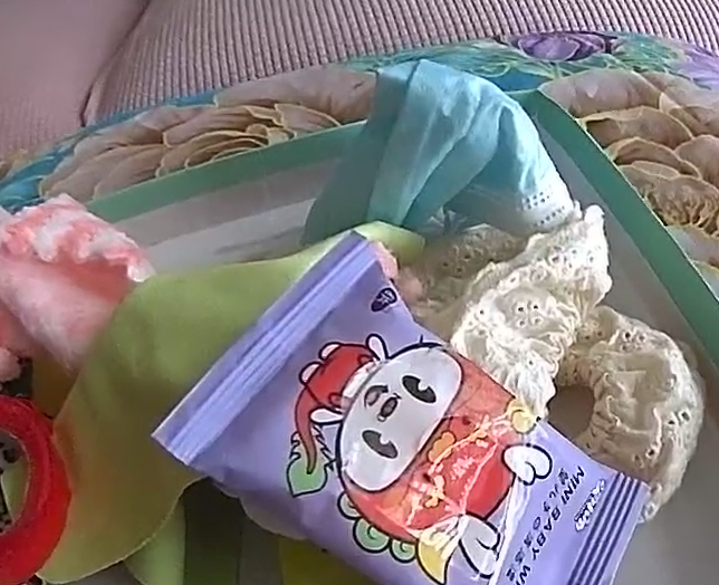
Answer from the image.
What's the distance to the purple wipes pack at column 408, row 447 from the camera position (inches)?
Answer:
around 5.1 in
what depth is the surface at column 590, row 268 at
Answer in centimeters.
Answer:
around 19.0 cm
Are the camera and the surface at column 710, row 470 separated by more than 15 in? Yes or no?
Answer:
no
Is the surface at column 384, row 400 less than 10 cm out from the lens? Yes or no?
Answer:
no
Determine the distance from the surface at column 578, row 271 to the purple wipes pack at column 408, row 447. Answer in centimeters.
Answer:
around 8.7 cm
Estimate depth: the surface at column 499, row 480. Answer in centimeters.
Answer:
around 13.2 cm
